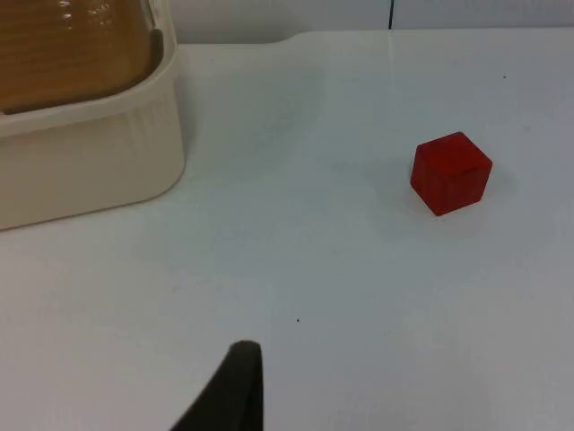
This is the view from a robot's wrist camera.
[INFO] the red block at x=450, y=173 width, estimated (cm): 8
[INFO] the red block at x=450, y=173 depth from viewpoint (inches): 19
